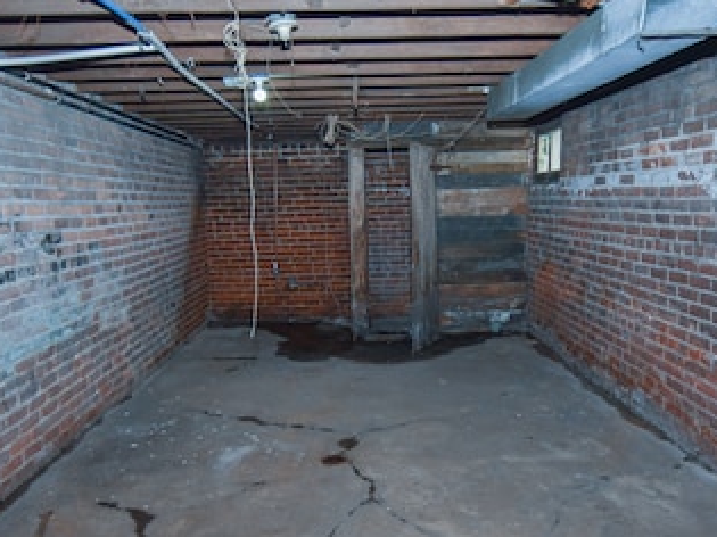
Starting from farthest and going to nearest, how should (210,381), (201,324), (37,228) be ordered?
(201,324) → (210,381) → (37,228)

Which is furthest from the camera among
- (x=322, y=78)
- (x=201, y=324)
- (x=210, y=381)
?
(x=201, y=324)

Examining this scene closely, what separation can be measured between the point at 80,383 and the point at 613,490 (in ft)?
11.2

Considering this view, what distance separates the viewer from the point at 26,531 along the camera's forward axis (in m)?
2.68

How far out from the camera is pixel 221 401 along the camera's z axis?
14.8 ft

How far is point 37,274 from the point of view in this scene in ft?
11.2

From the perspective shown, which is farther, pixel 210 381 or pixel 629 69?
pixel 210 381

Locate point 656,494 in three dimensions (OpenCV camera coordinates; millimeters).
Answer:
(1539, 1184, 3042)

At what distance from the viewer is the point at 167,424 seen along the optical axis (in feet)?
13.3

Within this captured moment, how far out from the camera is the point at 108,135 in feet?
15.1

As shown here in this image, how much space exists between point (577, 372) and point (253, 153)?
14.9 ft

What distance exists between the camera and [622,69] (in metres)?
3.06

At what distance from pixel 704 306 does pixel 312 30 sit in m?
2.70

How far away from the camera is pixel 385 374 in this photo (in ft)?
17.3

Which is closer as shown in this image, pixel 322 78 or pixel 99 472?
pixel 99 472

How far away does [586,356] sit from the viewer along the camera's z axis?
5.08 meters

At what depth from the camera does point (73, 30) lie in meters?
2.88

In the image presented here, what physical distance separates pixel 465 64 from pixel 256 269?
13.7 ft

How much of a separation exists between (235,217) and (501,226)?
334 centimetres

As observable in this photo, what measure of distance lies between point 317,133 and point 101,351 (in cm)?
366

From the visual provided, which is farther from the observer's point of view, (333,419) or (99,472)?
(333,419)

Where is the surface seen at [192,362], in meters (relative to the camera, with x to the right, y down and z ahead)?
(-1.69, 0.96, 5.66)

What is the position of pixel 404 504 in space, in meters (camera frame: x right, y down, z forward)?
(0.22, 1.22, 2.94)
